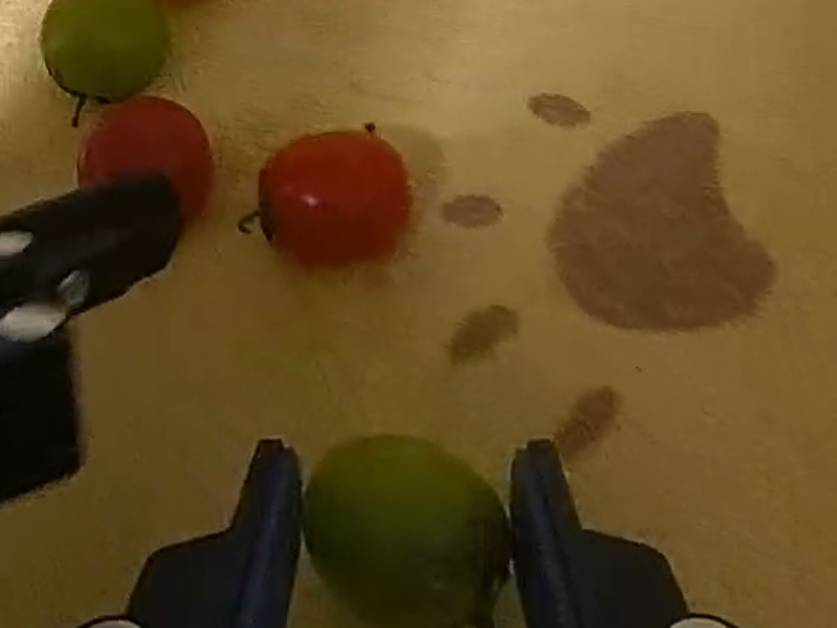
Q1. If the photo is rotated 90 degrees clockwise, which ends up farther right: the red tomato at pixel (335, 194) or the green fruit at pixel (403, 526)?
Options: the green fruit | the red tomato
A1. the red tomato

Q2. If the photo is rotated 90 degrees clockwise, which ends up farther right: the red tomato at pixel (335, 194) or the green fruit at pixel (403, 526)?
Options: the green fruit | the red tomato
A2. the red tomato

